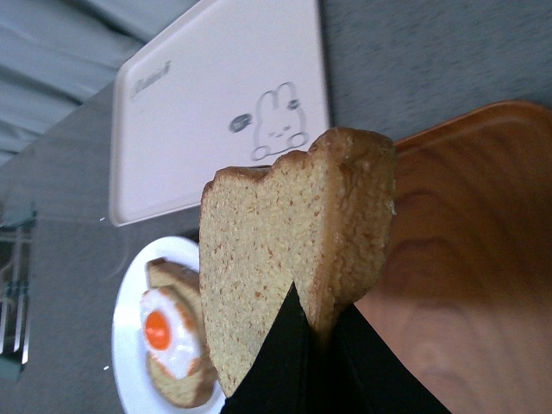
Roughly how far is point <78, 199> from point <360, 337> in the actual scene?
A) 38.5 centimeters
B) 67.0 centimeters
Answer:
B
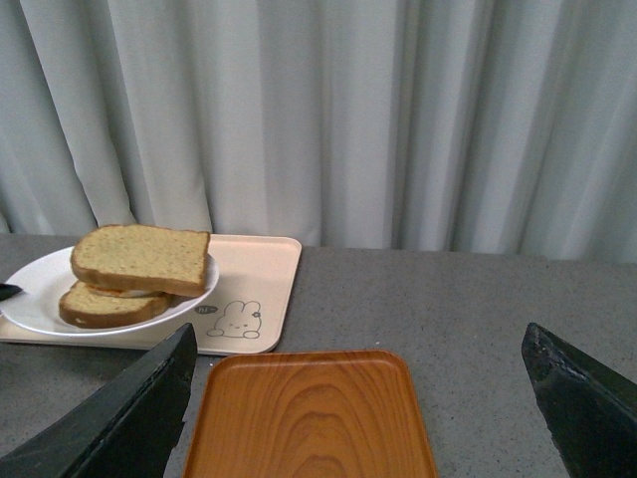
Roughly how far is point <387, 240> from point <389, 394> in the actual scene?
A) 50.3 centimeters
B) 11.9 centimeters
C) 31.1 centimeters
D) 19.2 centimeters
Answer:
C
